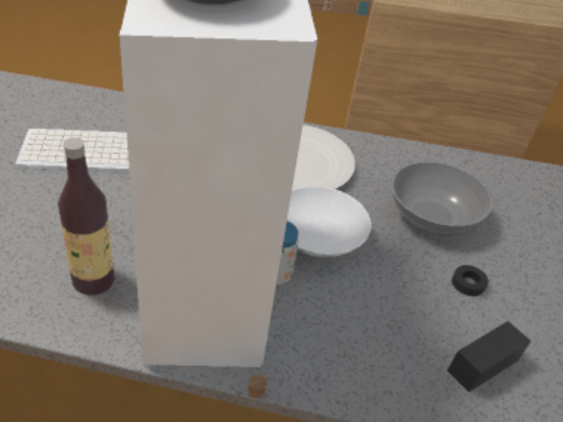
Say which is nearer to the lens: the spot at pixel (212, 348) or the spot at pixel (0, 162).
The spot at pixel (212, 348).
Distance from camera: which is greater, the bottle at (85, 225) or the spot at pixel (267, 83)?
The bottle at (85, 225).
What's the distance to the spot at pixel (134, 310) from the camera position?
1051mm.
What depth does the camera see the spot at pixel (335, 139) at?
1453mm.
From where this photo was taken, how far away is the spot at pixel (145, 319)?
896mm.
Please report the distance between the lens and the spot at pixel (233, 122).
676mm.
